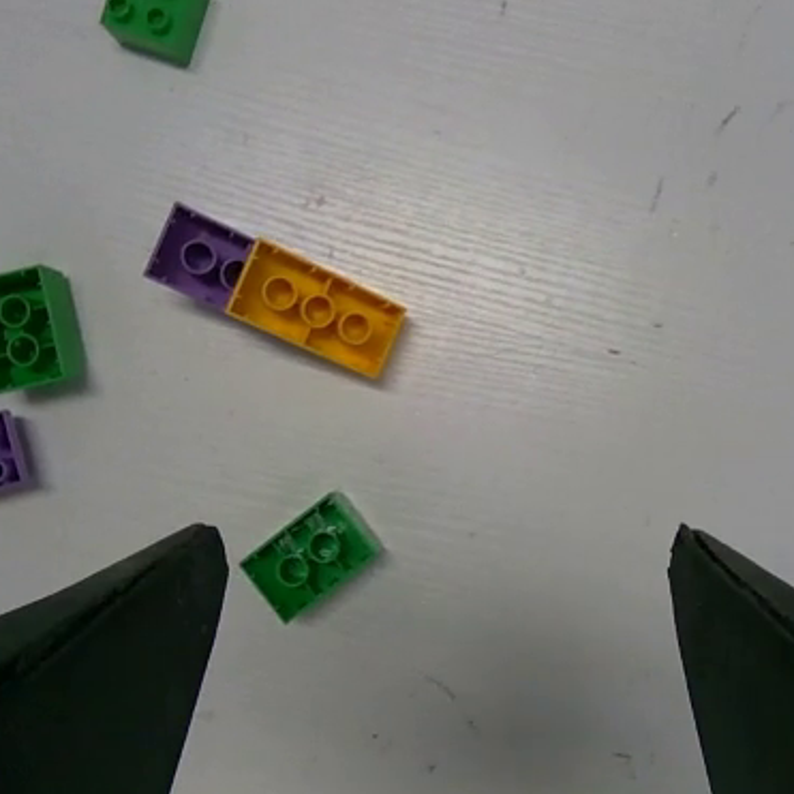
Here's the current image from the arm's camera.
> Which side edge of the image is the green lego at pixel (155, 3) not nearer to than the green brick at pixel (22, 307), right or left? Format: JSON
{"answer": "left"}
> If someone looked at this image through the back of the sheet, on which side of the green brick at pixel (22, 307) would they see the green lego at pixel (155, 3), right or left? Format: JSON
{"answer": "left"}
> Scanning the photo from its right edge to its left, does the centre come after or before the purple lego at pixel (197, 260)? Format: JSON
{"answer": "before"}
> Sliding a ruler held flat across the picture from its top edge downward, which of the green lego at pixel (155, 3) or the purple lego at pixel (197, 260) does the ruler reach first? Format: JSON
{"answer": "the green lego"}
